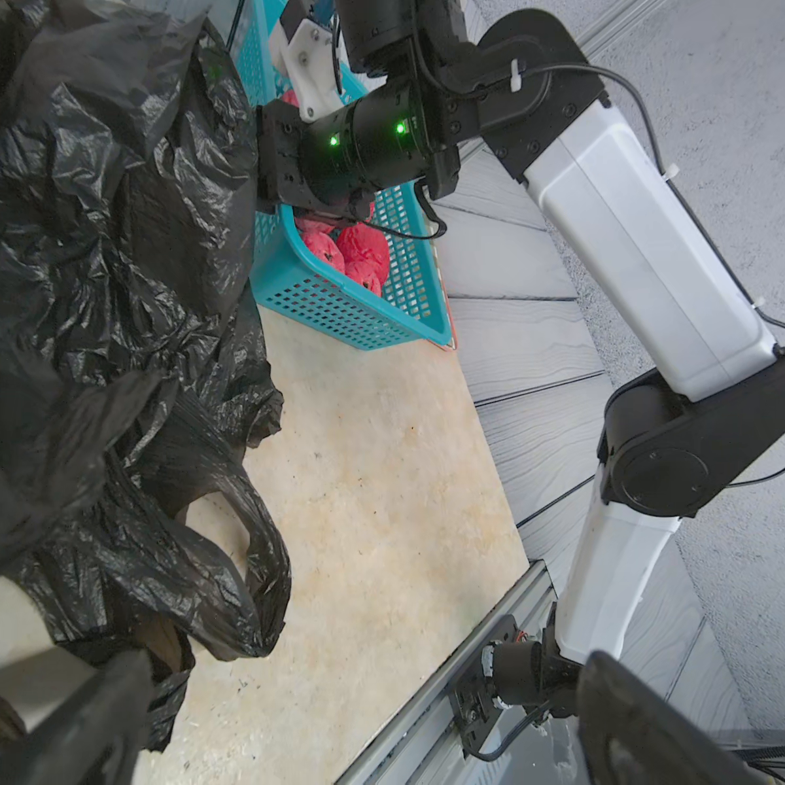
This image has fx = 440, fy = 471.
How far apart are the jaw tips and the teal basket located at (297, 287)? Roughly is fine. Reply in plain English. About 343 millimetres straight-line.
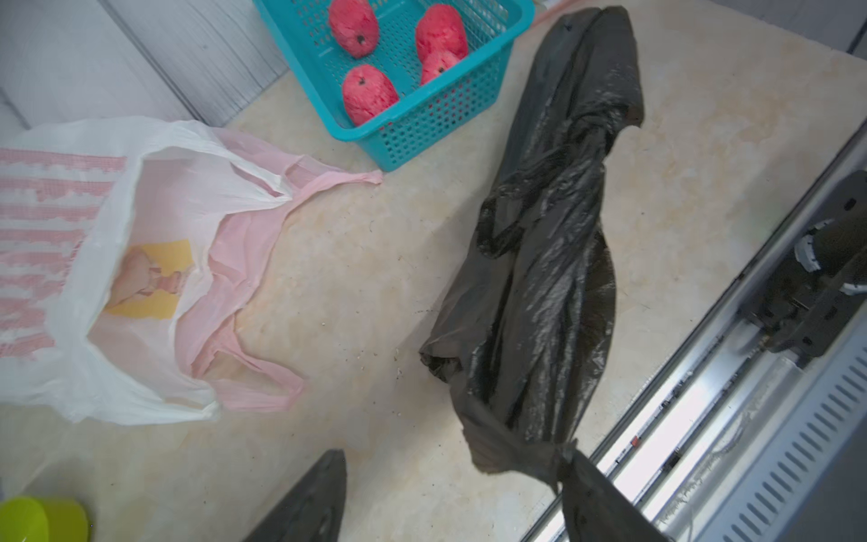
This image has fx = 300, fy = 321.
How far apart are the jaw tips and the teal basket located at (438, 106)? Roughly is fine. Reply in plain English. About 365 millimetres straight-line.
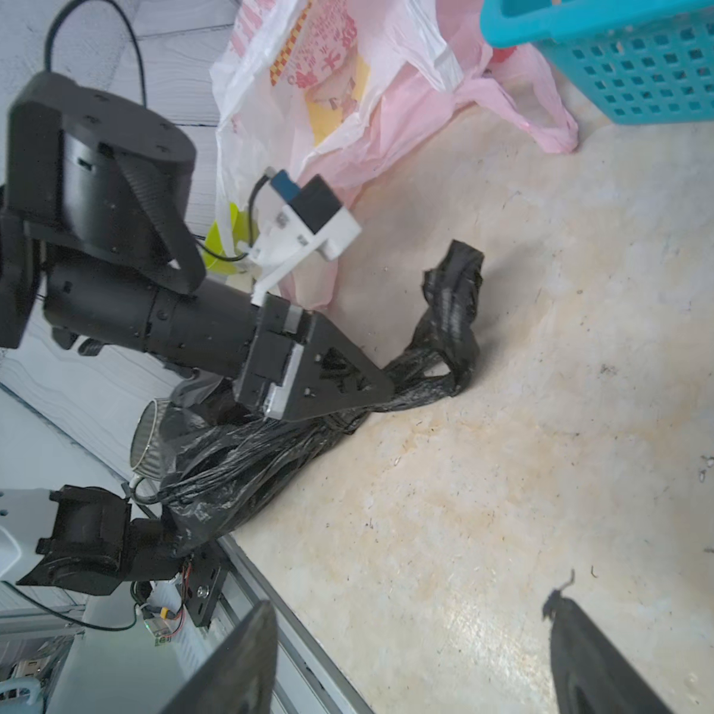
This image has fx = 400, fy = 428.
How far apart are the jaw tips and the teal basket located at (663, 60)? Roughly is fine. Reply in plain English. About 232 millimetres straight-line.
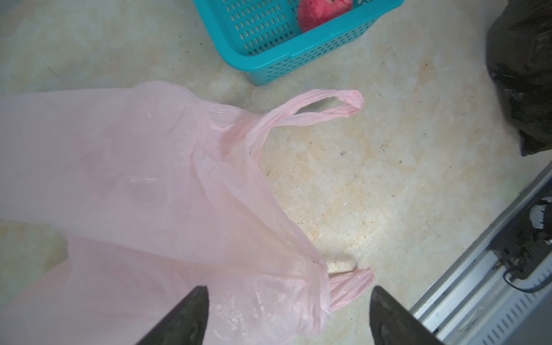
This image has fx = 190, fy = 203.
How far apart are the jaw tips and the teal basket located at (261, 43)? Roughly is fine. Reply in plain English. About 306 millimetres straight-line.
